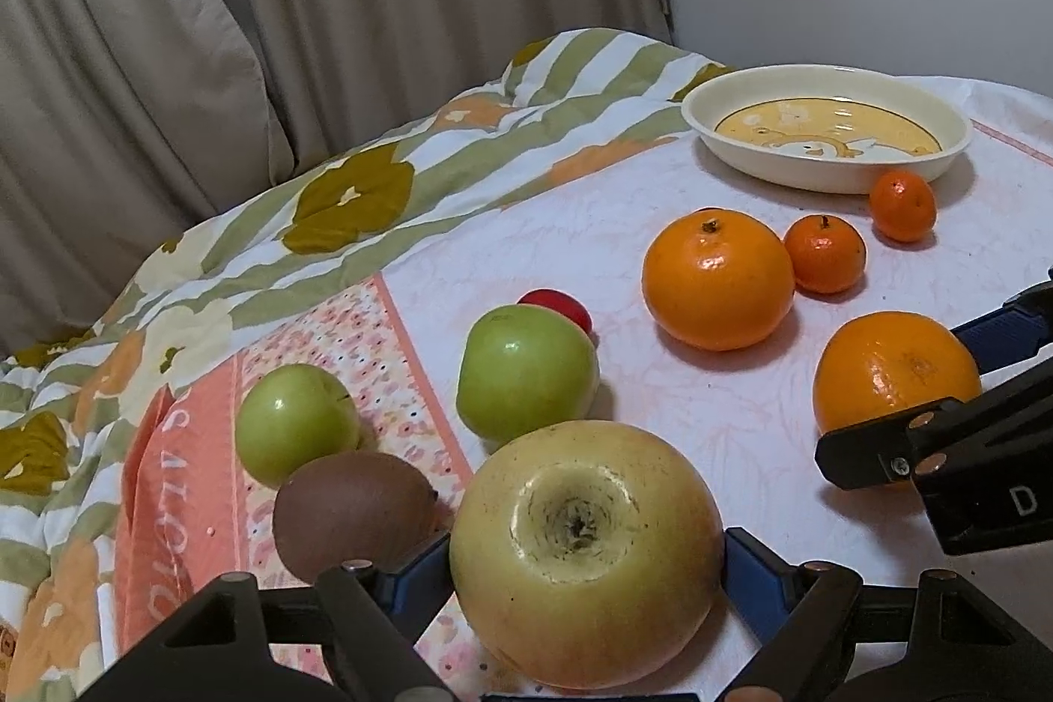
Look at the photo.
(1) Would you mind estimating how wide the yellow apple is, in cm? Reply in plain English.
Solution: Close to 6.5cm.
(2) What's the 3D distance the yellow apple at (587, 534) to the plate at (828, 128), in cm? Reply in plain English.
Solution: Just about 36.4cm.
